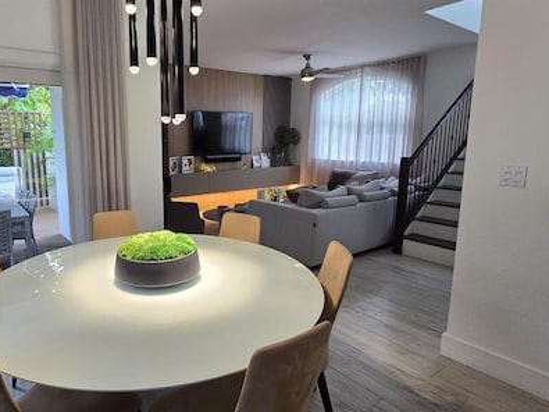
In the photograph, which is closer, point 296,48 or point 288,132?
point 296,48

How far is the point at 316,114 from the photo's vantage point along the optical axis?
27.0 ft

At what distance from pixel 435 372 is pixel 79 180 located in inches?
109

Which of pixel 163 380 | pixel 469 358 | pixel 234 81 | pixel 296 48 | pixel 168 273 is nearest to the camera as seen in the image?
pixel 163 380

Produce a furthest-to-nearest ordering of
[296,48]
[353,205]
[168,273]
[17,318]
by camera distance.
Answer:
[296,48]
[353,205]
[168,273]
[17,318]

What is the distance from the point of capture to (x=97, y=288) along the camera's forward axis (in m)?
1.57

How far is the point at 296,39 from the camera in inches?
201

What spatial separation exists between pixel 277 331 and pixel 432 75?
6.34 metres

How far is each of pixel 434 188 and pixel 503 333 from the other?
3.25 m

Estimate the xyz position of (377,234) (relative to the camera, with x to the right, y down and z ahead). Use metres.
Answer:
(1.23, 0.35, 5.09)

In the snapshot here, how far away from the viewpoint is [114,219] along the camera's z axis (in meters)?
2.72

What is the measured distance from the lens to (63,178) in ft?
9.30

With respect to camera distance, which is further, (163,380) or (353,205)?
(353,205)

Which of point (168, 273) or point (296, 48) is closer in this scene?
point (168, 273)

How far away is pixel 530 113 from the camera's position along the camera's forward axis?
232 centimetres

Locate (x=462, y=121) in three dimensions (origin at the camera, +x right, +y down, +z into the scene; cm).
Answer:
(260, -120, 607)

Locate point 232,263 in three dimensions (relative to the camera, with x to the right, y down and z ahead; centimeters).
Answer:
(-23, 30, 201)

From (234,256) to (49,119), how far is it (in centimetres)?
185

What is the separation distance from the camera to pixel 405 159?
498 cm

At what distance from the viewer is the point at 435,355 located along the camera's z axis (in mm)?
2769

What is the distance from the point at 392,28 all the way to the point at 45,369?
5.01 metres

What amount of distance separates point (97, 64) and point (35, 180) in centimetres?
102

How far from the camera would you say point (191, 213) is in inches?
174
